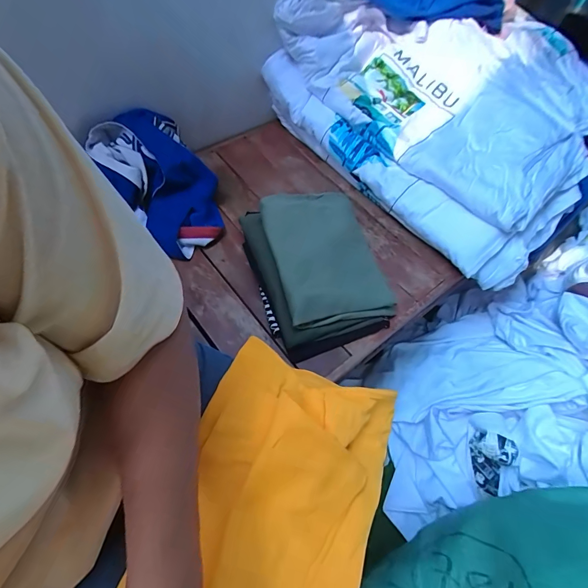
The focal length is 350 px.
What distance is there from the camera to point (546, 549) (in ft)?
1.473

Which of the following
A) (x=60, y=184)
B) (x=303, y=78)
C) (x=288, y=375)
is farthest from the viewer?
(x=303, y=78)

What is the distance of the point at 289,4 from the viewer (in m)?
0.649

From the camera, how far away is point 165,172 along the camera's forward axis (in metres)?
0.590

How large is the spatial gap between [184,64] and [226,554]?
1056 millimetres

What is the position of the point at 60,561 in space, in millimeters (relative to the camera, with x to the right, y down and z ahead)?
(-152, 174, 226)

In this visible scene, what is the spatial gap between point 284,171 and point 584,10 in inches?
43.62

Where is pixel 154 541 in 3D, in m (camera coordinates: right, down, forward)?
(-0.086, 0.153, 0.215)

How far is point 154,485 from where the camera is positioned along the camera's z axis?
0.226 metres

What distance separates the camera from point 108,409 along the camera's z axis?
9.01 inches

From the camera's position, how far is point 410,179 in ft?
2.157

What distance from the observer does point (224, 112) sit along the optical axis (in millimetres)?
911

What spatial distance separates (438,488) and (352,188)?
0.649m

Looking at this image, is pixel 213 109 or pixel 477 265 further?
pixel 213 109

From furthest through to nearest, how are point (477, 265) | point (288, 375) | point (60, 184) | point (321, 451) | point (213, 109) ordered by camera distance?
point (213, 109), point (477, 265), point (288, 375), point (321, 451), point (60, 184)

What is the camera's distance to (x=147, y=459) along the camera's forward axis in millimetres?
228

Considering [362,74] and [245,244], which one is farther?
[362,74]

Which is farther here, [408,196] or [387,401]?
[408,196]

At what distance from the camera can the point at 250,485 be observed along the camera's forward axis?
32.6 centimetres

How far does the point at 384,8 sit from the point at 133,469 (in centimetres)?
92.3

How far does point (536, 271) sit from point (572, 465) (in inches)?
21.95

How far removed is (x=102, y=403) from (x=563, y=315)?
2.787 ft

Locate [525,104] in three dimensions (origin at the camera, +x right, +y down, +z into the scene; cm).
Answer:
(44.7, -36.6, 67.3)
